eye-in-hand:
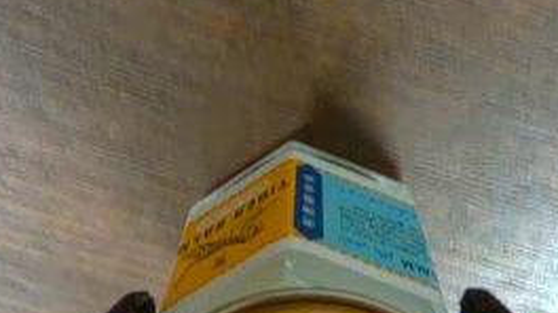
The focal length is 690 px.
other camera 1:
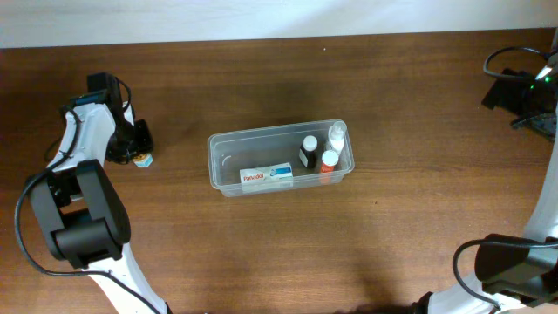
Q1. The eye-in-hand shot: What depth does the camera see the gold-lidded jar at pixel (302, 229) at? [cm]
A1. 8.9 centimeters or so.

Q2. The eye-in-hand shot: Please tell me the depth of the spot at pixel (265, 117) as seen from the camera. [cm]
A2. Roughly 12.0 centimeters from the viewpoint.

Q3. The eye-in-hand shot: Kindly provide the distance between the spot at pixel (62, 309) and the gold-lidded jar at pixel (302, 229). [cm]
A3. The distance is about 6.9 centimeters.

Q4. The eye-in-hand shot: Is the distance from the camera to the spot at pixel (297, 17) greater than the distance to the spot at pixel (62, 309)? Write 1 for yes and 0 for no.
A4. 0

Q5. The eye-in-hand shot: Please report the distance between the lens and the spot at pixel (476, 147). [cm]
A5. That's 12.1 centimeters.

